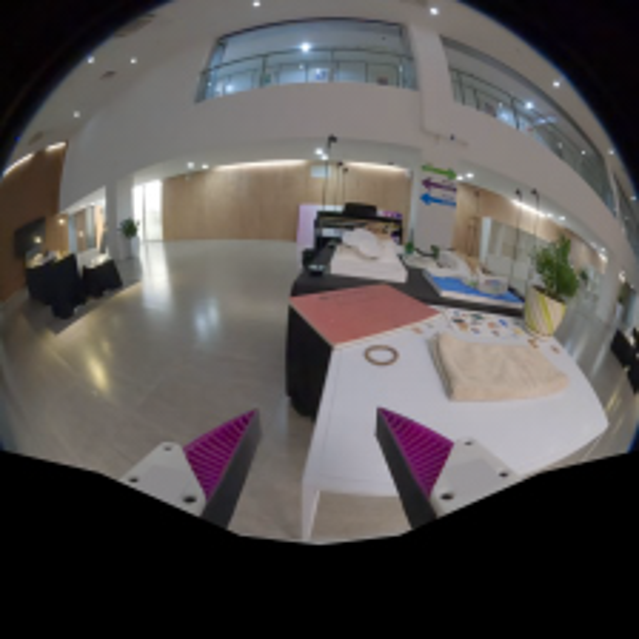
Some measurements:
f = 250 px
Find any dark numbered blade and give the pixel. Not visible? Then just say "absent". absent
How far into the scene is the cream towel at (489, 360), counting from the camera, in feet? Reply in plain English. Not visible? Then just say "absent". The distance from the camera to the cream towel at (489, 360) comes out to 1.5ft.
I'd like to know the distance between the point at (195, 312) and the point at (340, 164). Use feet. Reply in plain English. As the crow flies, the point at (195, 312) to the point at (340, 164) is 14.9ft.
